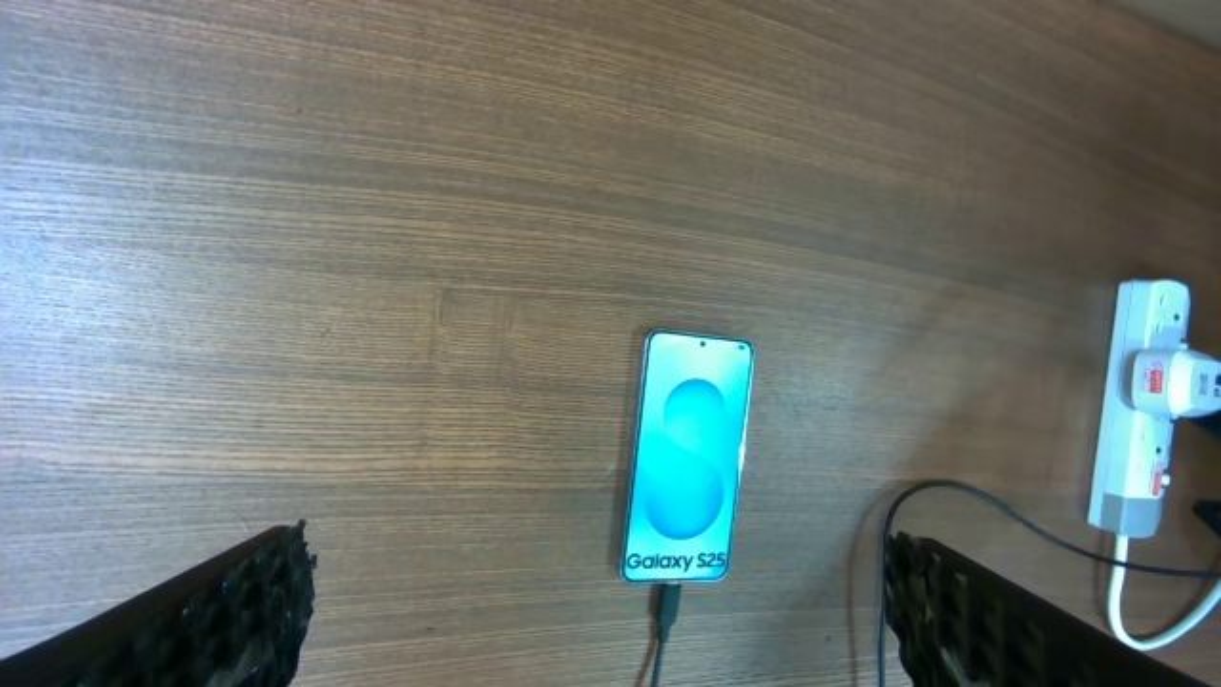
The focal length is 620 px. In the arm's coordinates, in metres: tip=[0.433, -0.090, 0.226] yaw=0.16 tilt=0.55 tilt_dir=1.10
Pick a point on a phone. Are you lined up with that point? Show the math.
Phone: at (697, 374)
Going straight down, the gripper lands at: (451, 400)
Gap right in the picture: about 0.140 m
Gap up in the picture: about 0.012 m
Picture right, in the arm's axes = (cos(yaw), sin(yaw)) = (cos(0.16), sin(0.16)) = (0.987, 0.159)
Picture up, in the arm's axes = (-sin(yaw), cos(yaw)) = (-0.159, 0.987)
Move = gap right * picture right + gap up * picture up = 0.140 * (0.987, 0.159) + 0.012 * (-0.159, 0.987) = (0.136, 0.034) m
New position = tip + move = (0.433, -0.090) + (0.136, 0.034) = (0.569, -0.056) m
Distance to move = sqrt(0.136^2 + 0.034^2) = 0.140 m
Lined up (within 0.02 m)? 0.140 >= 0.02, so no
